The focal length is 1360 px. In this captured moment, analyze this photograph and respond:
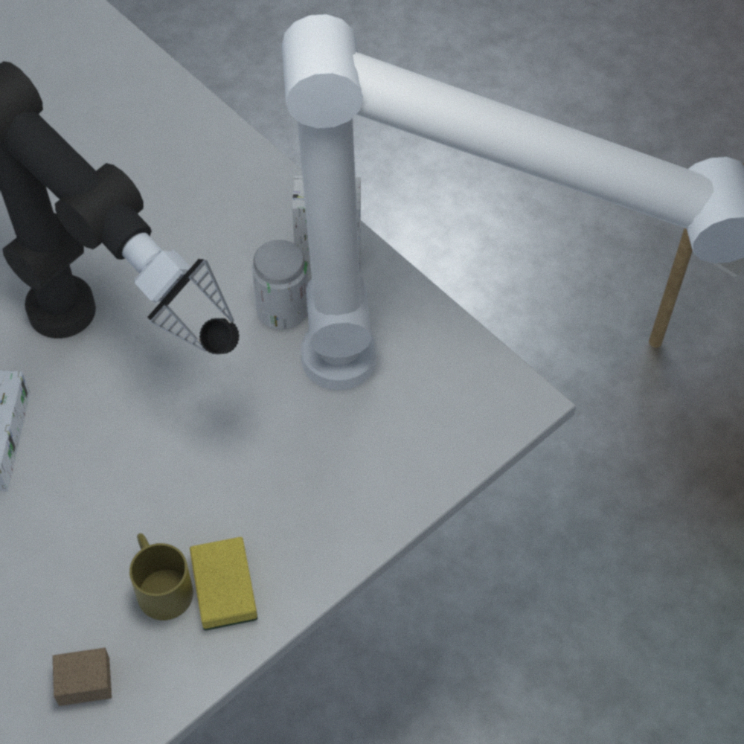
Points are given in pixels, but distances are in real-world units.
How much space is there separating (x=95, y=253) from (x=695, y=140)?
161.1 centimetres

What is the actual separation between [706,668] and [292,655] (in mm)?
749

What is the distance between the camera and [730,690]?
95.85 inches

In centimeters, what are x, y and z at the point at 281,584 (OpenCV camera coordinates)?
(-12.2, 28.7, 183.6)

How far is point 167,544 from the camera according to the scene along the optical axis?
1.781 meters

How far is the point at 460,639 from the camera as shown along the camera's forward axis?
2.483m

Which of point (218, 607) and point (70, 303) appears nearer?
point (218, 607)

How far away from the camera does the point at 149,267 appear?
5.703 ft

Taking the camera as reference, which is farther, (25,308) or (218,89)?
(218,89)

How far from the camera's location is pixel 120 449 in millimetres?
1950

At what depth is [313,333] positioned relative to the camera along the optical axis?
1896 mm

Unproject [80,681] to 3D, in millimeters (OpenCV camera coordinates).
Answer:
(-369, 391, 1720)

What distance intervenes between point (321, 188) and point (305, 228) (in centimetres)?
36.8

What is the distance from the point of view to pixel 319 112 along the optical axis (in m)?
1.536

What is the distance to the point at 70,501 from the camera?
1.903 m

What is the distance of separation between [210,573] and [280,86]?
1730mm

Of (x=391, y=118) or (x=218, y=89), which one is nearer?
(x=391, y=118)
